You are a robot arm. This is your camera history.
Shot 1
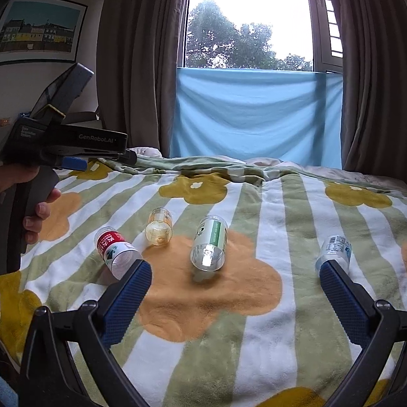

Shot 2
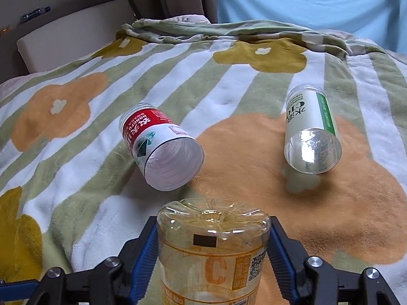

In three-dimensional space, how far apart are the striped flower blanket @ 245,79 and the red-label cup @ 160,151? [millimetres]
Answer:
278
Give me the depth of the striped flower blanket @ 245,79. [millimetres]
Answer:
382
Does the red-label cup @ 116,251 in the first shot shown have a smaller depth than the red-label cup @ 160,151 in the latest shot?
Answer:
No
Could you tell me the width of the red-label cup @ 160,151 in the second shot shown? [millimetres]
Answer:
59
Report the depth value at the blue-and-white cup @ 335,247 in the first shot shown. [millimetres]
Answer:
311
